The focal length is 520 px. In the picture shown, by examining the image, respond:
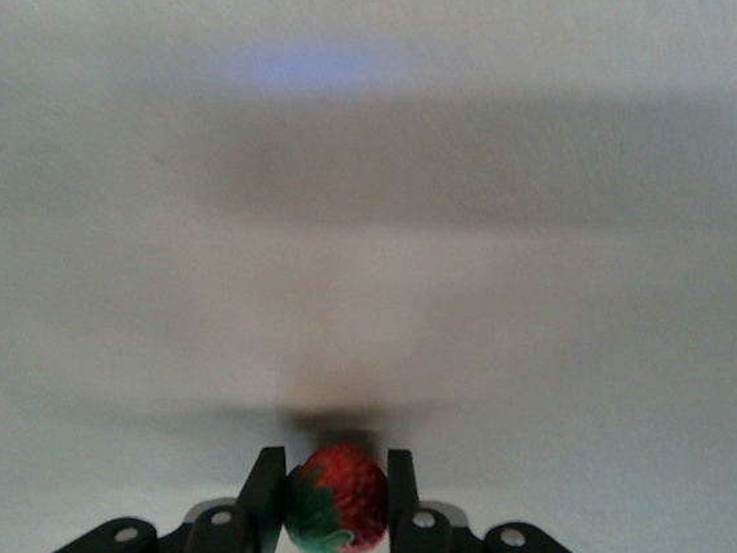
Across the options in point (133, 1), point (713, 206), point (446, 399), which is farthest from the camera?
point (446, 399)

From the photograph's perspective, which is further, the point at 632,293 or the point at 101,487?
the point at 101,487

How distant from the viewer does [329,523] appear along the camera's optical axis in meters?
0.137

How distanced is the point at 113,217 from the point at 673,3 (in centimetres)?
14.1

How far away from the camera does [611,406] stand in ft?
0.520

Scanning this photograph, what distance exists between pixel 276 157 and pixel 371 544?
0.352 feet

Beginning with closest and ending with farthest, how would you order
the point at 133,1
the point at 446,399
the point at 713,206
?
the point at 133,1, the point at 713,206, the point at 446,399

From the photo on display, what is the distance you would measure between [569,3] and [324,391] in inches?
4.64

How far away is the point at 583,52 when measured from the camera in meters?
0.118

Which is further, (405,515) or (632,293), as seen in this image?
(632,293)

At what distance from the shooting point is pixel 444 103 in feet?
0.399

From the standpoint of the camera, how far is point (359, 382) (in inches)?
6.02

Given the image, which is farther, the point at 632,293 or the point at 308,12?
the point at 632,293

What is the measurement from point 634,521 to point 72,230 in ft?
0.670

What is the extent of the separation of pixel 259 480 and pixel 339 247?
0.066m

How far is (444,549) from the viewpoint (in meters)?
0.105

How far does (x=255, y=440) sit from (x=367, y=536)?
1.82 inches

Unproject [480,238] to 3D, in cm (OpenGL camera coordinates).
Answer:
(2.9, 1.0, -13.5)

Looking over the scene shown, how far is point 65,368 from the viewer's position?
0.149 metres

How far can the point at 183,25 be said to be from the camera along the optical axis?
0.374 feet

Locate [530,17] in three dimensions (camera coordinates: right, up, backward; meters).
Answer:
(0.036, 0.057, -0.115)

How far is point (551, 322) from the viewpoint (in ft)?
0.478

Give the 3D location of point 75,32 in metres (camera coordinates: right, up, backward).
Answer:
(-0.065, 0.054, -0.114)
